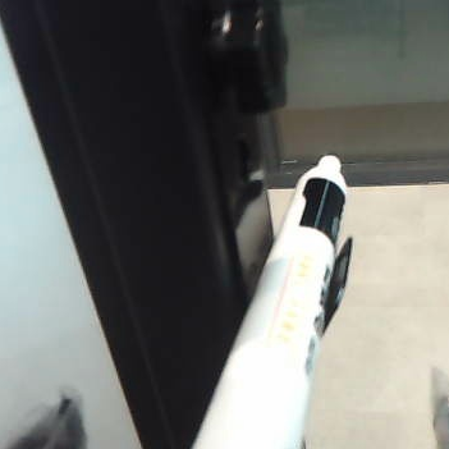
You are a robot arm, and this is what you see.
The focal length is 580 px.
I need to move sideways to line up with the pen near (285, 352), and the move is 5 mm to the right.
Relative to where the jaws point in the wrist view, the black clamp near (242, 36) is 53 mm up.
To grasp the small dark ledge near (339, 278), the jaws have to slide right.
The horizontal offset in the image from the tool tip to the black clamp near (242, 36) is 3 mm to the left.
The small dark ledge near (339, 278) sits 124 mm from the camera.
